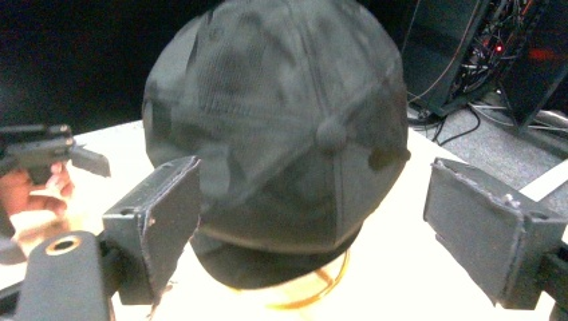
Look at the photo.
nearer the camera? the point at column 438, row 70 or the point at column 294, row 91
the point at column 294, row 91
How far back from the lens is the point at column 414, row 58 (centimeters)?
147.2cm
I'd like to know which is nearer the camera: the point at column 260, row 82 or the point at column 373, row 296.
the point at column 260, row 82
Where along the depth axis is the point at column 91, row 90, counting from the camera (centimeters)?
107.6cm
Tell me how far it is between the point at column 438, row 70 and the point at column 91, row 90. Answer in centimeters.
151.3cm
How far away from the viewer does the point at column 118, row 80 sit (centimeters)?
110.1cm
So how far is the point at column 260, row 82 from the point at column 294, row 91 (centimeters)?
1.9cm
